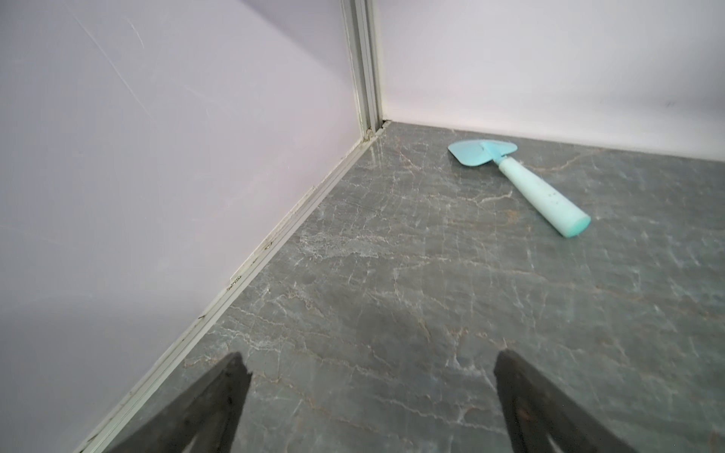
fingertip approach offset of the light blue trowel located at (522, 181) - 8.0 in
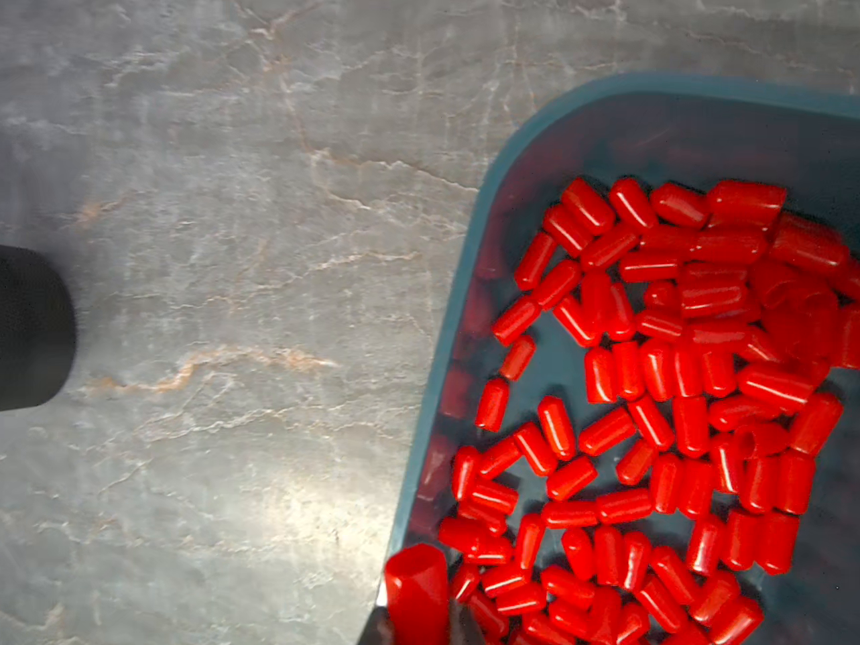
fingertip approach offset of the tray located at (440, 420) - 3.3 in
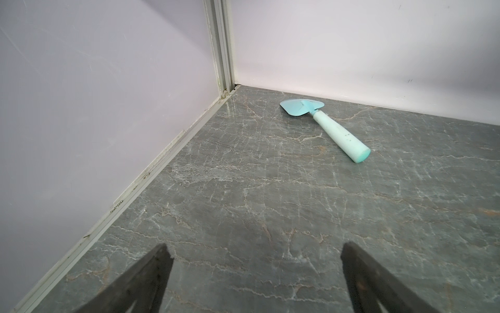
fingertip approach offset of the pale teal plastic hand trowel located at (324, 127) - 8.5 in
